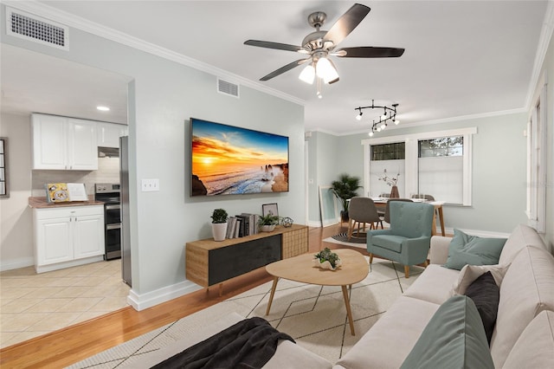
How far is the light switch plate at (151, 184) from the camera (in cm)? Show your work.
Edges: (141, 185), (159, 185)
Physical span ~ 18.2 cm
Span in the image = 159 - 141 = 18 px
Focal length ~ 270 px
Distance from the camera = focal length * physical span / span in the image = 270 * 18.2 / 18 = 273.0 cm
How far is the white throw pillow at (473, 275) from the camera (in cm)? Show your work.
Edges: (451, 293), (509, 264)
Physical span ~ 36.6 cm
Span in the image = sqrt((509 - 451)**2 + (293 - 264)**2) = 65 px
Distance from the camera = focal length * physical span / span in the image = 270 * 36.6 / 65 = 152.0 cm
